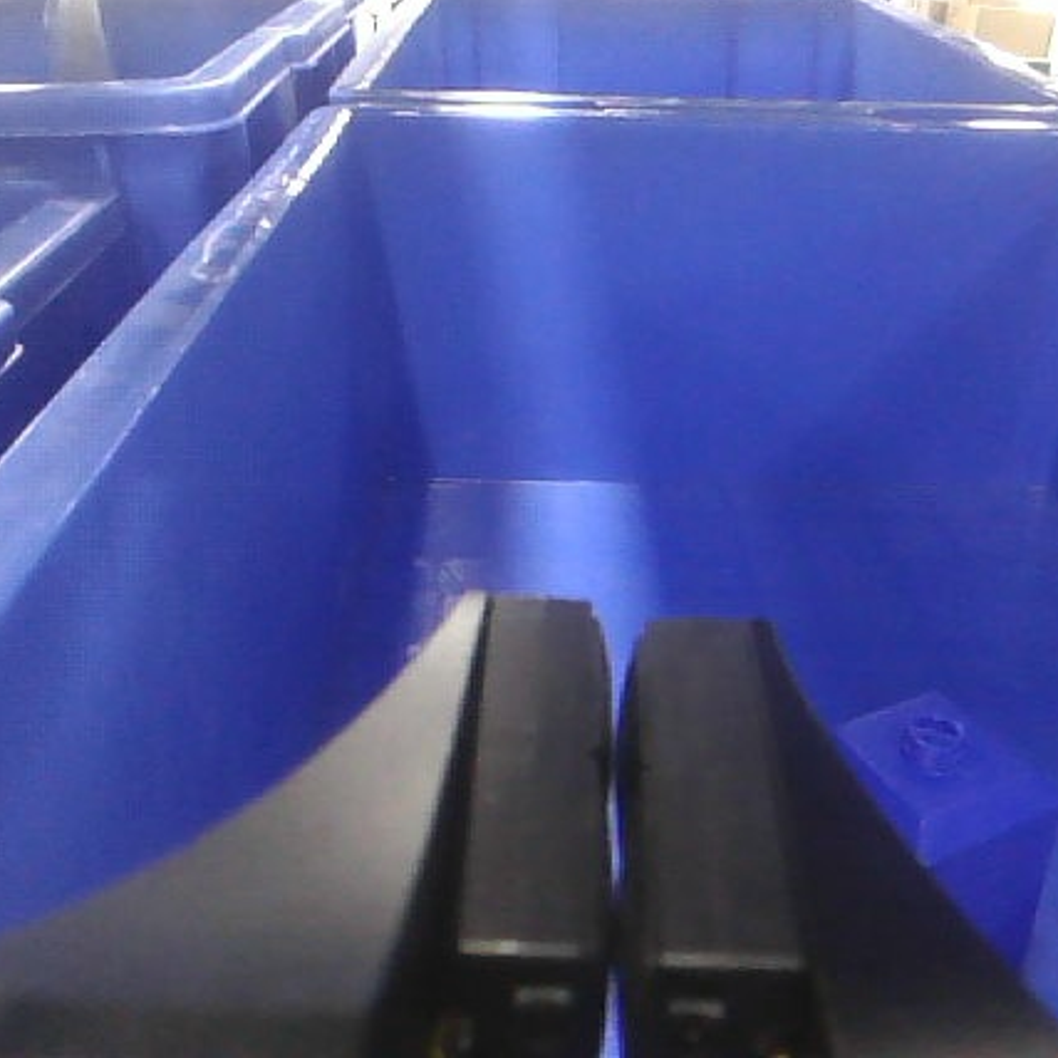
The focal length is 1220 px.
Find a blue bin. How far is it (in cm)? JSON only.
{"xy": [462, 40], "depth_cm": 88.9}
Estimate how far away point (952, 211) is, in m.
0.528
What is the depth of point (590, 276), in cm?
53.4
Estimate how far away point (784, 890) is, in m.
0.077
